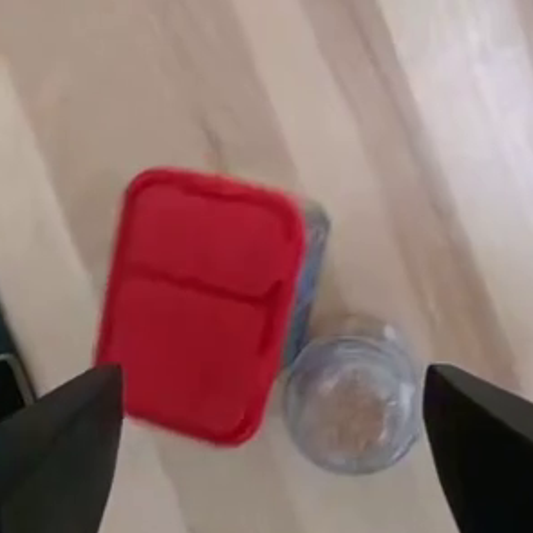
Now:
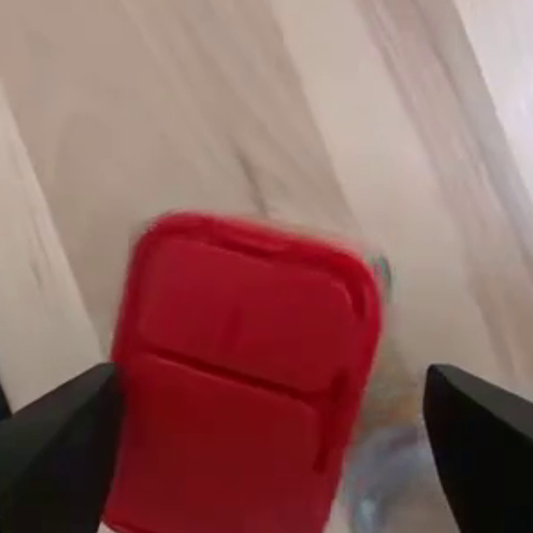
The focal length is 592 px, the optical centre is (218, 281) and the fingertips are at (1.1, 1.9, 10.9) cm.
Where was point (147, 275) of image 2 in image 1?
[134, 215]
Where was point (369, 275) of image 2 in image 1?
[298, 212]
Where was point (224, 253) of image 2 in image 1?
[192, 198]
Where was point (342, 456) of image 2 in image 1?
[279, 344]
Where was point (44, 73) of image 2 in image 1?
[45, 60]
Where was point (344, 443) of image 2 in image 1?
[280, 334]
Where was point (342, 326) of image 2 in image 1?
[278, 248]
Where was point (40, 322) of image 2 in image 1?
[43, 272]
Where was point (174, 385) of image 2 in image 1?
[154, 297]
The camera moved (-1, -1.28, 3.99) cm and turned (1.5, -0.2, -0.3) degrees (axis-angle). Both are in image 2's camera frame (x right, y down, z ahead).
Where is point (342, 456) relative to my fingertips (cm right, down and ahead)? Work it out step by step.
Match in image 1: (279, 344)
Lens distortion: small
With the camera's turn undone = (279, 344) rotated by (-1.5, 0.2, 0.3) degrees = (281, 360)
Parallax in y = 360 − 456 = -96 px
Pixels from centre = 360 − 281 = 79 px
Depth = (focal length × move down − pixels from centre × move ahead) ÷ parallax = (592 × (-1.28) − 79 × 3.99) ÷ (-96) = (-757.76 − 315.21) ÷ (-96) = -1072.97 ÷ (-96) = 11.2 cm
Right of the camera = (x − centre x) × depth ÷ focal length = (342 − 218) × 11.2 ÷ 592 = 2.3 cm
Down from the camera = (y − centre y) × depth ÷ focal length = (456 − 281) × 11.2 ÷ 592 = 3.3 cm
Offset = (right, down, depth) − fingertips = (2.3, 3.3, 11.2) − (1.1, 1.9, 10.9) = (1.2, 1.4, 0.3) cm
Between the fingers? maybe
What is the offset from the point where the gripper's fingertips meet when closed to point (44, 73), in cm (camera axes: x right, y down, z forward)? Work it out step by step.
Match in image 1: (45, 60)
Lens distortion: small
With the camera's turn undone = (45, 60) rotated by (-1.5, 0.2, 0.3) degrees = (50, 77)
Parallax in x = 50 − 44 = 6 px, too small to triangulate
Depth by eye ≈ 19.9 cm
Right of the camera = (x − centre x) × depth ÷ focal length = (44 − 218) × 19.9 ÷ 592 = -5.8 cm
Down from the camera = (y − centre y) × depth ÷ focal length = (73 − 281) × 19.9 ÷ 592 = -7.0 cm
Offset = (right, down, depth) − fingertips = (-5.8, -7.0, 19.9) − (1.1, 1.9, 10.9) = (-6.9, -8.9, 9.0) cm
Between the fingers? no
